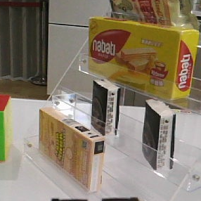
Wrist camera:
The physical width of the yellow wafer box near (144, 51) comes out to ninety-two millimetres.
The pale carton near (70, 146) has a depth from the camera of five hundred seventeen millimetres.
